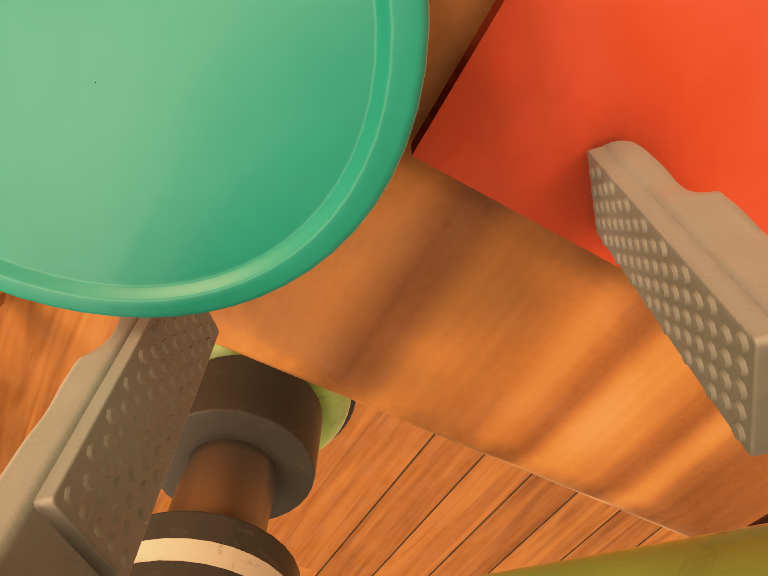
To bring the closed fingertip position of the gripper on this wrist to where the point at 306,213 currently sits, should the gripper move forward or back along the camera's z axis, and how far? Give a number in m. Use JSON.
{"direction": "back", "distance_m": 0.047}

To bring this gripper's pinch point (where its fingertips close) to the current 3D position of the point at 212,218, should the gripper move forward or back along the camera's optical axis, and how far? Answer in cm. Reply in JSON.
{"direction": "back", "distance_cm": 4.6}

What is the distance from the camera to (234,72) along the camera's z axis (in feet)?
0.277

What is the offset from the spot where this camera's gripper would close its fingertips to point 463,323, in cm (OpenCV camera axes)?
(2.2, 2.0, 2.6)

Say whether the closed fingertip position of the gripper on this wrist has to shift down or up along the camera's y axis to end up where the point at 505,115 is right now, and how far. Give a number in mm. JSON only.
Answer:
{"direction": "up", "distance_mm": 27}

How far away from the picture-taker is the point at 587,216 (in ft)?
0.466

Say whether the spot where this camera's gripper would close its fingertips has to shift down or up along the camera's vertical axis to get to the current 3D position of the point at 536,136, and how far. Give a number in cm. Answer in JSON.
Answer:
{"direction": "up", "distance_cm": 2.3}

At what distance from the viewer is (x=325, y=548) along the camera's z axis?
4.987ft

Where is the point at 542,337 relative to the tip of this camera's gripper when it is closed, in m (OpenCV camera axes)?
(0.045, 0.025, 0.028)

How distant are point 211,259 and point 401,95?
45 mm

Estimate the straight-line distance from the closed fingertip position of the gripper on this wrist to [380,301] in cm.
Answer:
2.6

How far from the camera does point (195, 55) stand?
8.3cm

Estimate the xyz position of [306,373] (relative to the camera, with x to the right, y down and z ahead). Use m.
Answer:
(-0.024, 0.026, 0.185)

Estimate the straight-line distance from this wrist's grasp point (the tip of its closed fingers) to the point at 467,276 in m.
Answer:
0.029

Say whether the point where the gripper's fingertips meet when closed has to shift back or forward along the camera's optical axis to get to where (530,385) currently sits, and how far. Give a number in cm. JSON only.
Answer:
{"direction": "forward", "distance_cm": 3.8}

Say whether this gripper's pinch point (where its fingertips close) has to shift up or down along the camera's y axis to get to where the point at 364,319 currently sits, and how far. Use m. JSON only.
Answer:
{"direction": "down", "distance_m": 0.019}

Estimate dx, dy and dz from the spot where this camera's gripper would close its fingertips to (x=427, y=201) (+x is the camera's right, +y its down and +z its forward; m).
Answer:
(0.010, -0.012, 0.005)

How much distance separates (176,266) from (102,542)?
47mm

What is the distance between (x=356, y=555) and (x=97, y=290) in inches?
62.27

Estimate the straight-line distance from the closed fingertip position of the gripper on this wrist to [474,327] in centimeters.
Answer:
4.2
